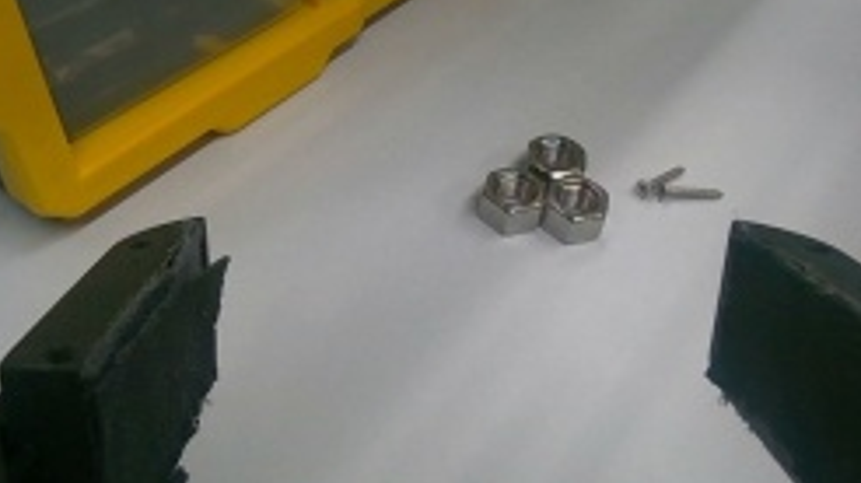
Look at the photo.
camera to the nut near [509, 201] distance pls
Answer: It's roughly 0.256 metres from the lens.
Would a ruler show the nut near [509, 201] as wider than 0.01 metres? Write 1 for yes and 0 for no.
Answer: 1
